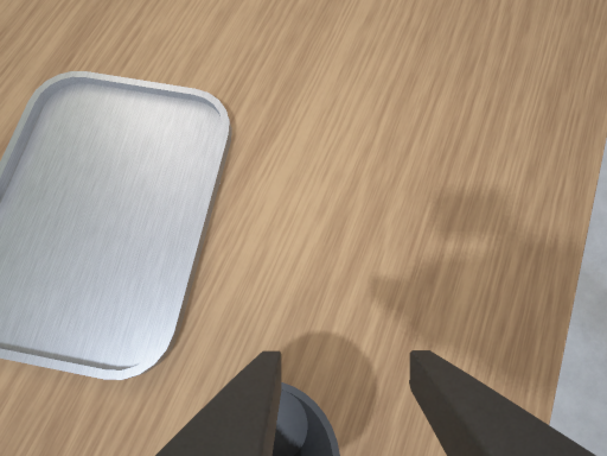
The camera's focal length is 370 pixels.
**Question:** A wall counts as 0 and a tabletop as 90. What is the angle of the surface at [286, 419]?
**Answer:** 90°

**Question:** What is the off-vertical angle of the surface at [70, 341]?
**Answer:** 90°

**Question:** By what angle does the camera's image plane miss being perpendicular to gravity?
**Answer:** 17°

